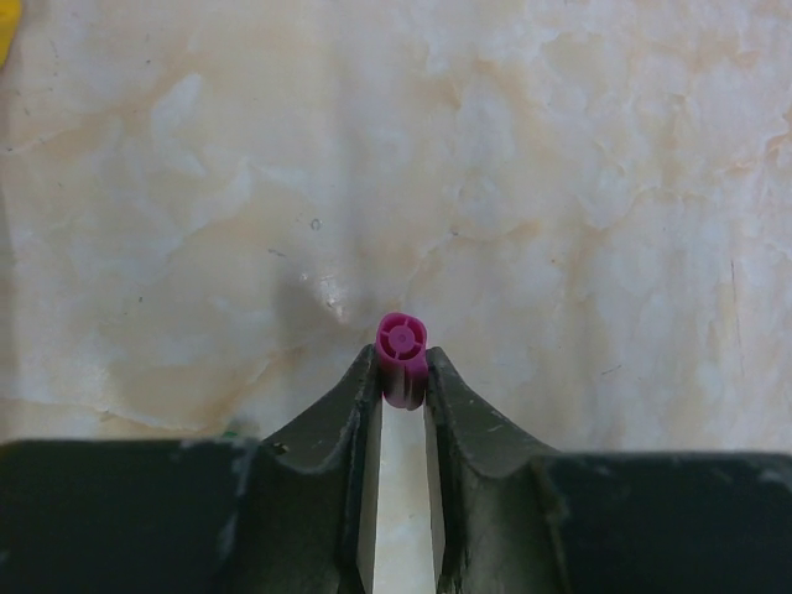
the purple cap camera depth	12.1 cm
